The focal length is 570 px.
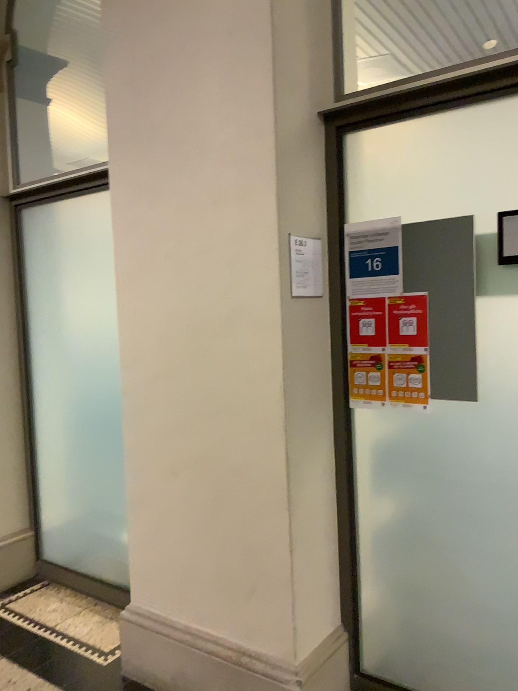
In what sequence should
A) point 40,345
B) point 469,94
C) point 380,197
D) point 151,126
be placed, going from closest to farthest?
1. point 469,94
2. point 380,197
3. point 151,126
4. point 40,345

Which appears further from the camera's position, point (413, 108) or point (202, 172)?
point (202, 172)

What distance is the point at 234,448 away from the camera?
6.72ft

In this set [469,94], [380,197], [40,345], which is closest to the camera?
[469,94]

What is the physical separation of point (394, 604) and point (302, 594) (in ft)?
1.25

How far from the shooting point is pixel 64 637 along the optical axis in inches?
103

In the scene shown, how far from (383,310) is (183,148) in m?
0.93

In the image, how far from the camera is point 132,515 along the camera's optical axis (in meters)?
2.38

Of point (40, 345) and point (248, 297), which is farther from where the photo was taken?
point (40, 345)

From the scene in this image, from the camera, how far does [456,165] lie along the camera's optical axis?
1872mm

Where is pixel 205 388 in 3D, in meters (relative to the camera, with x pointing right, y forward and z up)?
(-0.19, 2.11, -0.19)

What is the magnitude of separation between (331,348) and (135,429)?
0.87m

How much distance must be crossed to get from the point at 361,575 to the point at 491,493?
611mm

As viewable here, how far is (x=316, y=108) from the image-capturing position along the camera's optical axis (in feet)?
6.55

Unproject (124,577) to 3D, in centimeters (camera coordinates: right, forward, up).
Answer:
(-68, 291, -121)

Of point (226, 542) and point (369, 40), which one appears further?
point (369, 40)

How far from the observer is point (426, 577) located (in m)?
2.02

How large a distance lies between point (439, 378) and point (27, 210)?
8.17ft

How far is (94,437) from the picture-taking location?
3.05 m

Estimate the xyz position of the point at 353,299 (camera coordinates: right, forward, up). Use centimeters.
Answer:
(35, 211, 14)

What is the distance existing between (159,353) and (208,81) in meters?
1.01

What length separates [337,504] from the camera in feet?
7.11

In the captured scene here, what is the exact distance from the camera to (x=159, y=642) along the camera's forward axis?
7.55 ft
